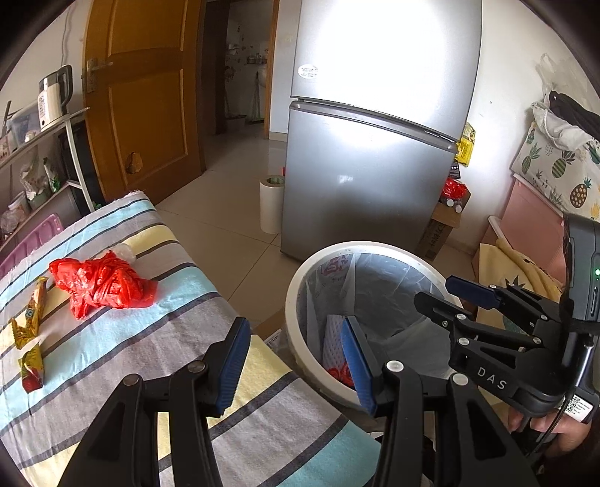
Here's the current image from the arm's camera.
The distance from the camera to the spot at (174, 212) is 1.159 meters.
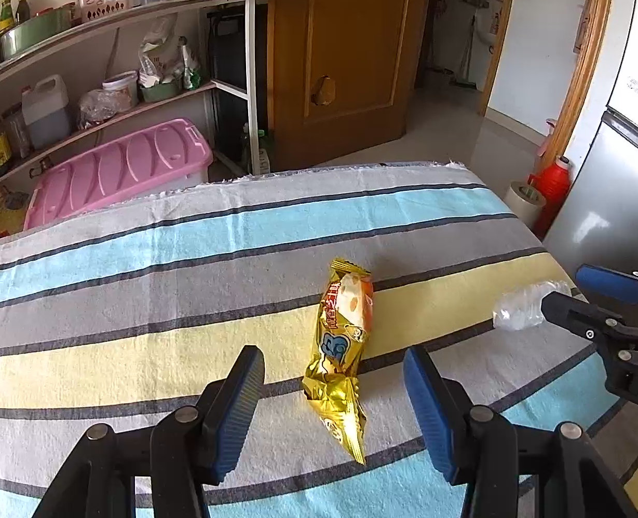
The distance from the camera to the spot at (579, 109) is 0.764 meters.
